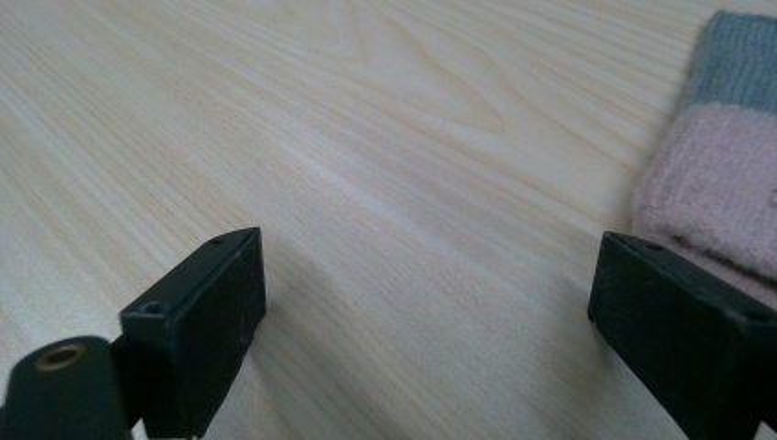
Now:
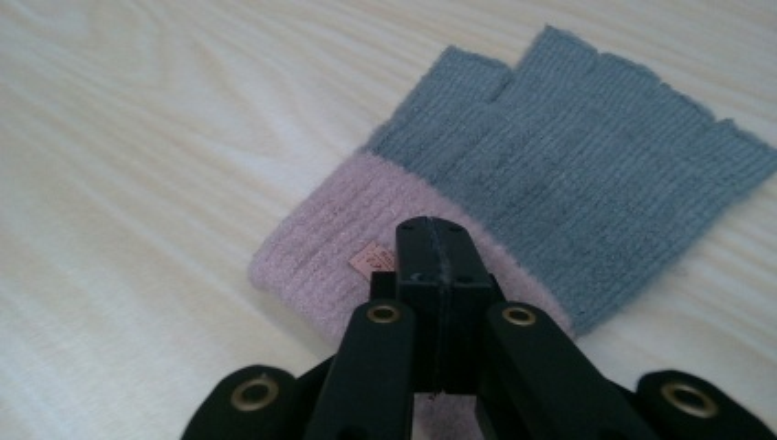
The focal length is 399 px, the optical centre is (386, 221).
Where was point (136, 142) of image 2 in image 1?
[347, 112]
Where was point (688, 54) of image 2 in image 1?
out of view
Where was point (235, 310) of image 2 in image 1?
[496, 295]
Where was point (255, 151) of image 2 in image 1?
[479, 126]
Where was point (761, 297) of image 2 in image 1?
out of view
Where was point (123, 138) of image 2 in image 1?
[332, 108]
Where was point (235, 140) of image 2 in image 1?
[454, 114]
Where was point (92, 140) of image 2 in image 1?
[299, 108]
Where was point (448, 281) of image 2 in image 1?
out of view
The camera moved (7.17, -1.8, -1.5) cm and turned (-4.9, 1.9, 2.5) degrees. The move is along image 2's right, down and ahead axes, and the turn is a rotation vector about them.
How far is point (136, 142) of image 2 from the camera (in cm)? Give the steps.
In image 1: (347, 112)
Lens distortion: small
Corrected for the turn = (347, 112) rotated by (4.9, -1.9, -2.5) degrees = (327, 76)
Disparity in x = 327 - 136 = 191 px
Pixels from centre = 327 - 386 = -59 px
Depth = (focal length × move right - pixels from centre × move ahead) / disparity = (399 × 7.17 - (-59) × (-1.5)) / 191 = (2860.83 - 88.5) / 191 = 2772.33 / 191 = 14.5 cm
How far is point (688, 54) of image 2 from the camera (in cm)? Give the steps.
In image 1: out of view, so can't triangulate
Depth by eye ≈ 16.5 cm
